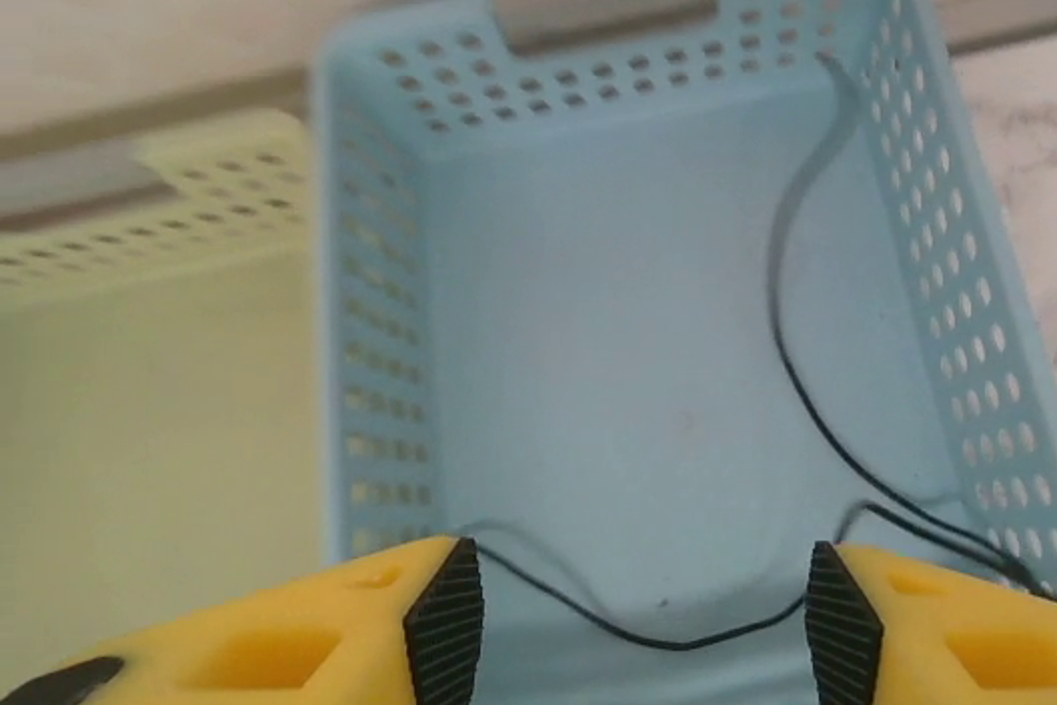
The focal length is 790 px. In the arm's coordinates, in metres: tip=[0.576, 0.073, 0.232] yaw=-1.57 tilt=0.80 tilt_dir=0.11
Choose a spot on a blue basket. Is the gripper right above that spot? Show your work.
Blue basket: pixel (371, 389)
Spot straight below the gripper: (713, 564)
Error right in the picture ≈ -0.111 m
Error up in the picture ≈ 0.055 m
Picture right, in the arm's axes = (cos(yaw), sin(yaw)) = (cos(-1.57), sin(-1.57)) = (0.001, -1.000)
Picture up, in the arm's axes = (-sin(yaw), cos(yaw)) = (1.000, 0.001)
Move = error right * picture right + error up * picture up = -0.111 * (0.001, -1.000) + 0.055 * (1.000, 0.001) = (0.055, 0.111) m
Goal = tip + move = (0.576, 0.073) + (0.055, 0.111) = (0.631, 0.184) m
Distance to move = sqrt(0.055^2 + 0.111^2) = 0.124 m
Lined up (within 0.02 m)? 0.124 >= 0.02, so no
